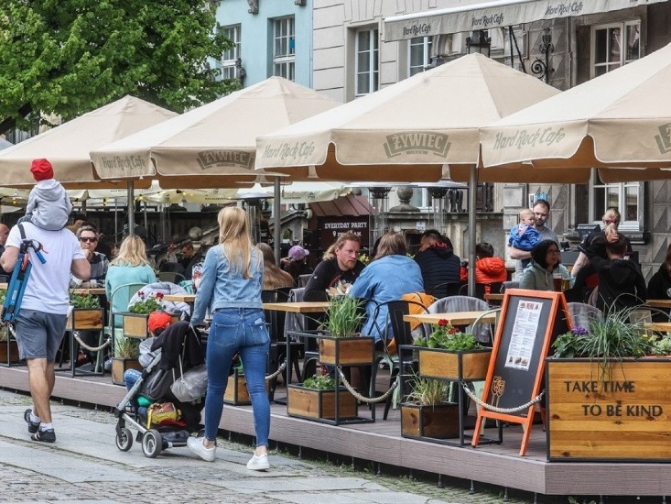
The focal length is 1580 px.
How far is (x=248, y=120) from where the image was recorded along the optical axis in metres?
16.6

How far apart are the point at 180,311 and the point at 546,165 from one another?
12.0 feet

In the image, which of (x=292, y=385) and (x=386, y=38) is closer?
(x=292, y=385)

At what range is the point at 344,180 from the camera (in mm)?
17750

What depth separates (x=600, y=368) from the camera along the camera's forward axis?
997cm

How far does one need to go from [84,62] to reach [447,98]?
19.8 m

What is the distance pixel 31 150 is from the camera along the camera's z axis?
19.3 meters

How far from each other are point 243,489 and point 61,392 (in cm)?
573

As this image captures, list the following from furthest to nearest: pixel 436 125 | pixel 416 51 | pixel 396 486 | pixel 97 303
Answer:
pixel 416 51 > pixel 97 303 > pixel 436 125 > pixel 396 486

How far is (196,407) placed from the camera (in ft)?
39.5

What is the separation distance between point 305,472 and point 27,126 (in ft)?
78.0

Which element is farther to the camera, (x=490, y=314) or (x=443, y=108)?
(x=443, y=108)

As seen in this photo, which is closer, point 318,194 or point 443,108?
point 443,108

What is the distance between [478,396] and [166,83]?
24.3 meters

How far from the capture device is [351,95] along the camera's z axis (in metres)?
33.8

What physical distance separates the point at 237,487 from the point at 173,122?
749 cm

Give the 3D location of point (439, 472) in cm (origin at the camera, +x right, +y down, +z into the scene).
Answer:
(71, 150, 1076)

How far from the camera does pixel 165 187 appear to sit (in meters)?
21.3

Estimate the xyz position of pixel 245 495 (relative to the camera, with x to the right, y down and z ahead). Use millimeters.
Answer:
(-581, 1575, 10235)

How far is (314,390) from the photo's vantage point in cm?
1207

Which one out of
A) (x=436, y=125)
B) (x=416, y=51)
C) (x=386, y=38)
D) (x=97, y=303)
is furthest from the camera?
(x=416, y=51)

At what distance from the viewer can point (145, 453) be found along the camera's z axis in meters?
11.9

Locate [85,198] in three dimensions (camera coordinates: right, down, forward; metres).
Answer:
(-5.00, -1.07, 31.65)
